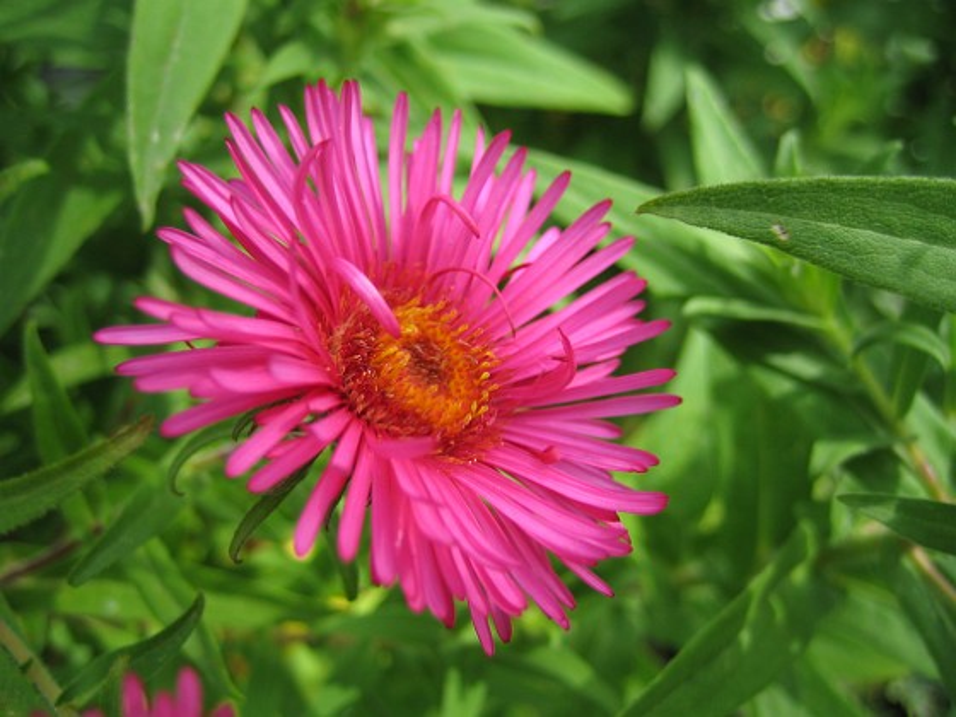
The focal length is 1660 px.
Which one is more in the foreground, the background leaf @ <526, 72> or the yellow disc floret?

the yellow disc floret

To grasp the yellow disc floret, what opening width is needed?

~0.013 m

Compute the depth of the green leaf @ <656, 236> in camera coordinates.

~0.137 m

